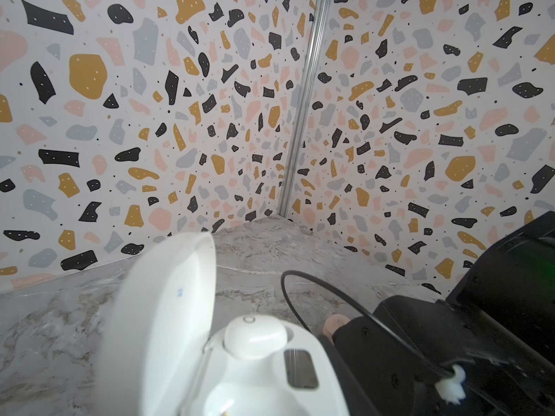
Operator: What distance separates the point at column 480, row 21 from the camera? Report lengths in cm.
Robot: Around 59.5 centimetres
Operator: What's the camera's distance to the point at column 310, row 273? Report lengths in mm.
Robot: Around 587 millimetres
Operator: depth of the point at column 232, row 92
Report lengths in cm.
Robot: Around 61.2 centimetres
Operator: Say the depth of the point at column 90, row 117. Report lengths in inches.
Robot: Around 15.4 inches
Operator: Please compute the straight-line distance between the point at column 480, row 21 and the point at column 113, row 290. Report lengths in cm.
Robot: Around 96.5 centimetres
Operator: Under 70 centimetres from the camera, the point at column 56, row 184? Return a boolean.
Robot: True
